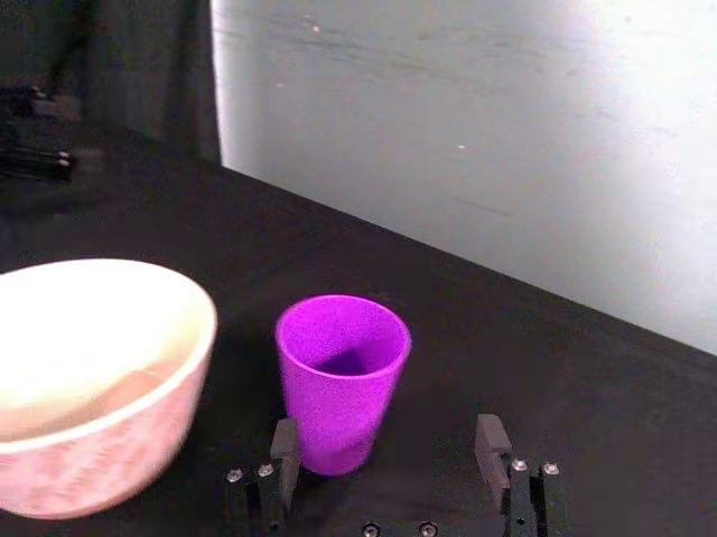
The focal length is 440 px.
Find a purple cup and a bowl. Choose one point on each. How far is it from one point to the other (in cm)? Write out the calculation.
Purple cup: at (344, 346), depth: about 24.9 cm
Bowl: at (108, 338), depth: about 26.5 cm
Difference in the image plane: about 14.3 cm
Depth difference = 26.5 - 24.9 = 1.6 cm
Total distance = sqrt(difference in the image plane^2 + depth difference^2) = sqrt(14.3^2 + 1.6^2) = 14.4 cm
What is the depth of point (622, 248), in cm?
65.4
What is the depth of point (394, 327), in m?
0.227
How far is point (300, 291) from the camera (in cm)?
39.0
